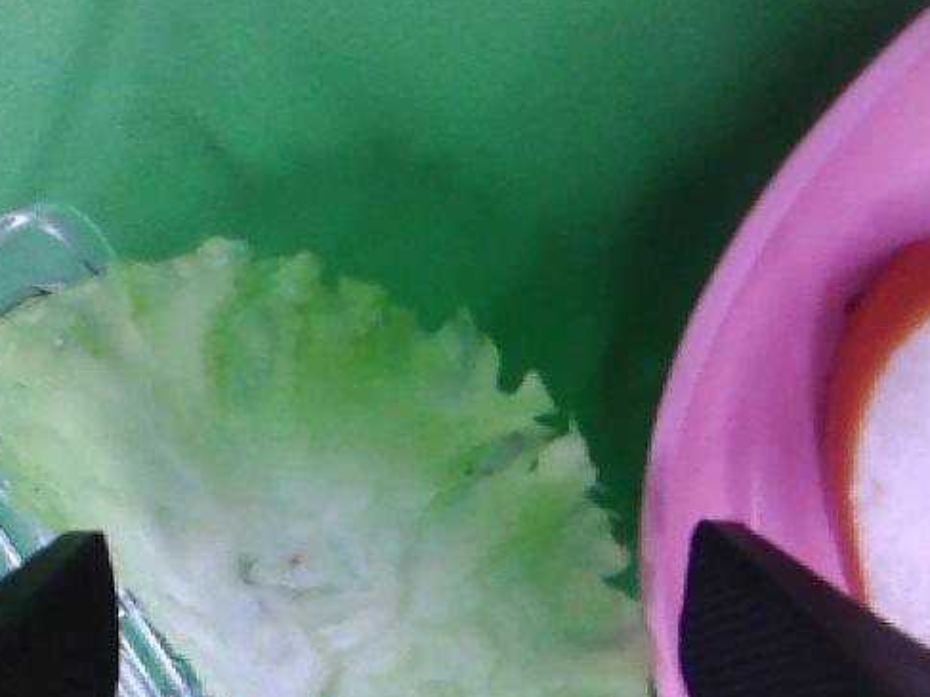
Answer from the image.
the plate at <751, 407> forward separation from fingertips along the tool axis: 24 mm
the lettuce at <344, 558> offset left or right of the gripper: Left: 7 mm
the plate at <751, 407> left/right of gripper: Right
estimated depth of the lettuce at <344, 558>: 131 mm
the plate at <751, 407> vertical displacement from fingertip boresight, wrist camera: Up: 15 mm
